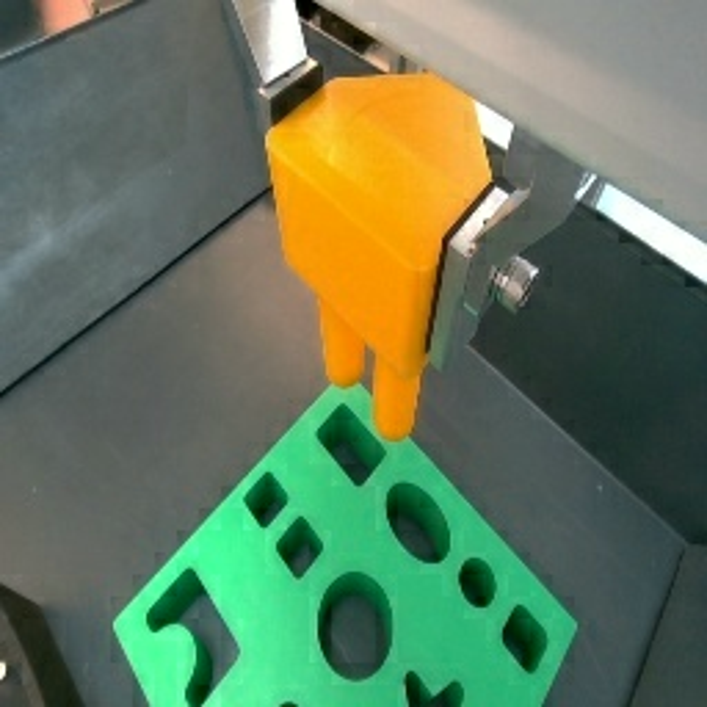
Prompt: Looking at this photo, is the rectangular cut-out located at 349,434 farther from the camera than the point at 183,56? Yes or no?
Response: No.

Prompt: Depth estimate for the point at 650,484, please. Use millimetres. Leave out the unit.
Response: 375

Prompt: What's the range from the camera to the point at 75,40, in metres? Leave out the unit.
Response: 0.416

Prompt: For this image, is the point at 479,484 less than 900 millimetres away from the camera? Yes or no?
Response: Yes.

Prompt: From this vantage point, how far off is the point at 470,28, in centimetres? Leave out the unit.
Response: 7.3

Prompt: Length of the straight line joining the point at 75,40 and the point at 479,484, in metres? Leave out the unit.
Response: 0.500

